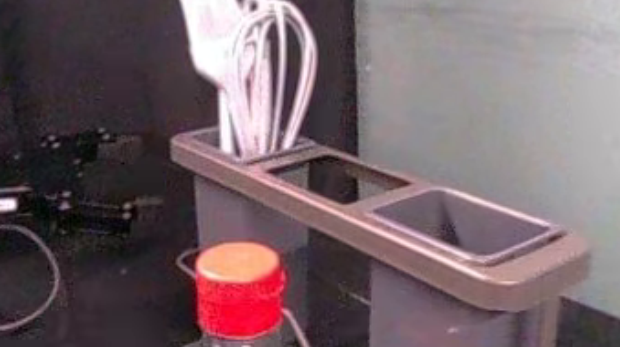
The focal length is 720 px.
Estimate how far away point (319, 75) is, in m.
1.057
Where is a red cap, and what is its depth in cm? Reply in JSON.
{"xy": [240, 274], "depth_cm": 23.8}
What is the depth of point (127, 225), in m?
0.496
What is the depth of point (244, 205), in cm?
39.0
